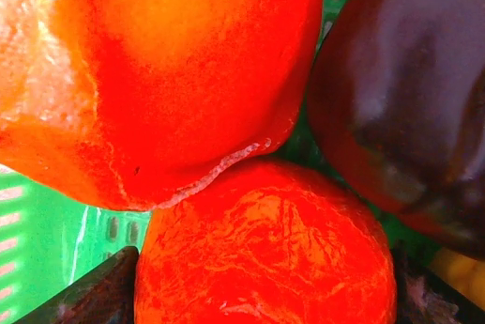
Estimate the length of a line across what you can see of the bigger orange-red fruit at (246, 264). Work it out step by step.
Physical size ~ 5.1 cm
Opposite edges: (138, 264), (391, 264)
Size in pixels = 391 - 138 = 253 px
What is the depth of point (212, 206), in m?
0.070
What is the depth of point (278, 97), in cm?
6.2
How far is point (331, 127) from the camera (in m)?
0.064
